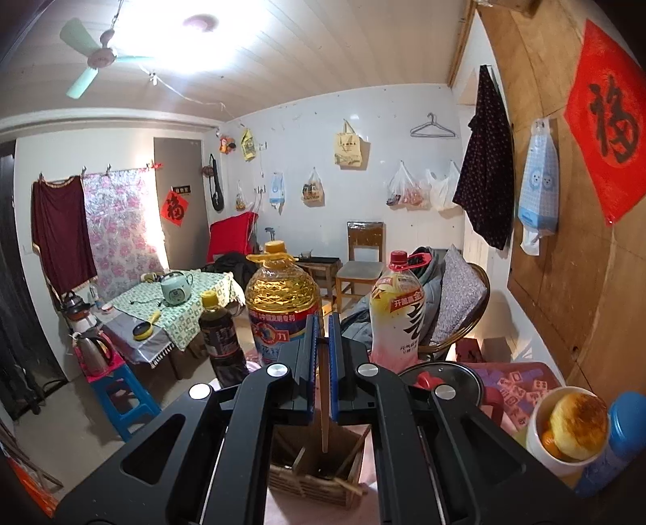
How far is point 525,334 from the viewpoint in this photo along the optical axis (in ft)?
2.175

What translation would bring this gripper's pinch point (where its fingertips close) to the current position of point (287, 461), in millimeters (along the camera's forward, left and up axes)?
(157, 58, -277)

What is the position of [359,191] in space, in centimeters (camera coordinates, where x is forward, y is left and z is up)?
(234.9, -34.8, 65.2)

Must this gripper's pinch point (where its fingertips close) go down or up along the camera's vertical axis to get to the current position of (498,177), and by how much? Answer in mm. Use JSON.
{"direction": "up", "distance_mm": 372}

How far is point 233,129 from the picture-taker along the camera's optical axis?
2603 mm

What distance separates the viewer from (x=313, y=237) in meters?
2.670

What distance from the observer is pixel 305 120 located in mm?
2310

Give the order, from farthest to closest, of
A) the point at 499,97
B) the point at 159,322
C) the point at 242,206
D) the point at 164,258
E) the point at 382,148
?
the point at 242,206, the point at 164,258, the point at 382,148, the point at 159,322, the point at 499,97

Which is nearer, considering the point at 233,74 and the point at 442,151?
the point at 233,74

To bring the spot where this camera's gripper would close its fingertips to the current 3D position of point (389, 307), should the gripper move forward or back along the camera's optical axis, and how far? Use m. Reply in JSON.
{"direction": "forward", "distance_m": 0.273}

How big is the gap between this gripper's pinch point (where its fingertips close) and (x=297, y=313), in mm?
349

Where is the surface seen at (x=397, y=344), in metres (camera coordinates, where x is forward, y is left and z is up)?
(0.419, -0.133, -0.156)

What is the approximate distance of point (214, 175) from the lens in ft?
9.170

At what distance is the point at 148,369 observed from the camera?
149.6 centimetres

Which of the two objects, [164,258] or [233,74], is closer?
[233,74]

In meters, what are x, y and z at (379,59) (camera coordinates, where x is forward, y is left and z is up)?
(1.420, -0.426, 1.526)

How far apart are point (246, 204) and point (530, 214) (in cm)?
281.0

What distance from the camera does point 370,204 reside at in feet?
7.711

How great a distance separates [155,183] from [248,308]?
2489mm

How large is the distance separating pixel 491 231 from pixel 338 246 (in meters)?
1.783

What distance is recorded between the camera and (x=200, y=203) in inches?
112.05

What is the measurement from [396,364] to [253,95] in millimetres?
2503

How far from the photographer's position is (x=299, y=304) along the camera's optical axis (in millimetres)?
470

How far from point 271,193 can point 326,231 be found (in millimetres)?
769

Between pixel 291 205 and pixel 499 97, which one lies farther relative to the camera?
pixel 291 205

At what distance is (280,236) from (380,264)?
117.6cm

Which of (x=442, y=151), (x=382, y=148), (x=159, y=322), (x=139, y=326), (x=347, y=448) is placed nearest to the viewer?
(x=347, y=448)
